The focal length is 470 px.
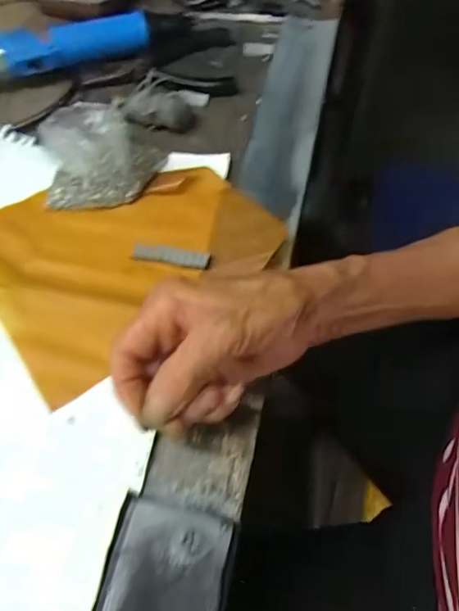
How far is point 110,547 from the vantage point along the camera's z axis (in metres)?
0.24

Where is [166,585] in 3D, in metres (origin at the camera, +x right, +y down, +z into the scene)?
(-0.030, 0.136, 0.227)

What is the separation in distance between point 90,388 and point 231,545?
0.12m

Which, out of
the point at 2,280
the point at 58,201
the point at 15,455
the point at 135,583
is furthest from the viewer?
the point at 58,201

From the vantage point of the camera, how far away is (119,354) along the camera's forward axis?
0.23 meters

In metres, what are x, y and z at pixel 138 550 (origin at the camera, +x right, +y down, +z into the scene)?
(-0.046, 0.124, 0.237)

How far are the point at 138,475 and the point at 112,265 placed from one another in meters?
0.15

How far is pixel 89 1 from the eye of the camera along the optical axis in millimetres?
510

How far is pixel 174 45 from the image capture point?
0.48 m

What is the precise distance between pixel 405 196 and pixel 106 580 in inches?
53.61

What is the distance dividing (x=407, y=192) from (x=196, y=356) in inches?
51.21

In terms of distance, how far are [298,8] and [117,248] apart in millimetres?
366

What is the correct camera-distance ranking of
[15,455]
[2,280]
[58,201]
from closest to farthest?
[15,455], [2,280], [58,201]

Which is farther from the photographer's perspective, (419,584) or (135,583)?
(419,584)

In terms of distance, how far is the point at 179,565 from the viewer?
23.0cm

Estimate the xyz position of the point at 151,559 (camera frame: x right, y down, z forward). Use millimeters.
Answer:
(-39, 127, 234)

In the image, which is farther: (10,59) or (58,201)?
(10,59)

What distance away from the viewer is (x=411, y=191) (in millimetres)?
1342

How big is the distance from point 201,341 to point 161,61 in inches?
15.07

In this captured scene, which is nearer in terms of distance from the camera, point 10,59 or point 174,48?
point 10,59

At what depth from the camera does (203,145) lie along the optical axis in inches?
16.21

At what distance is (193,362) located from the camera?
217mm

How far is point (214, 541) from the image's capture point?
23.5cm
